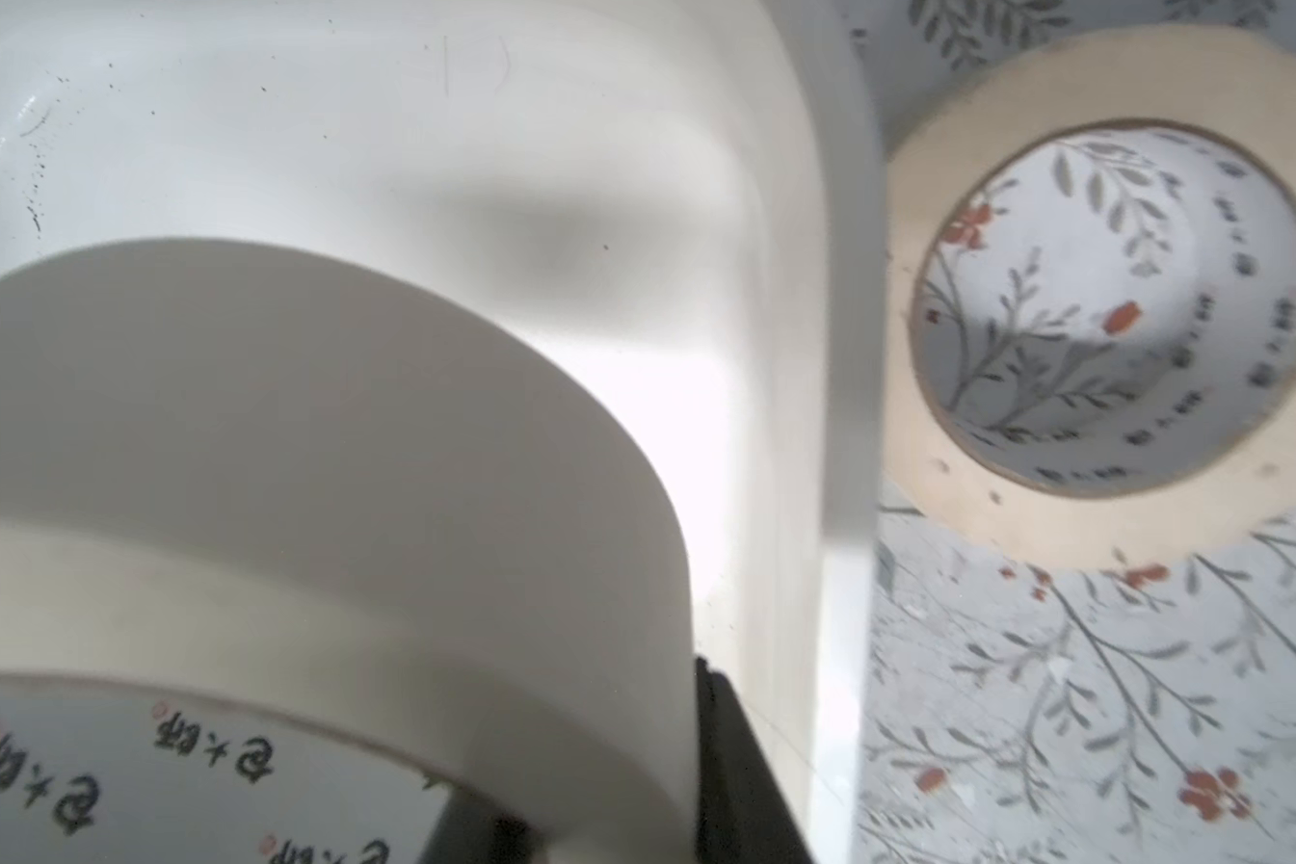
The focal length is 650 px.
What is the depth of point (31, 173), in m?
0.23
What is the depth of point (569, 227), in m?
0.20
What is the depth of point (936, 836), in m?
0.22
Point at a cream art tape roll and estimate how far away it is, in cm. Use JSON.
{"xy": [1159, 257], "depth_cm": 17.2}
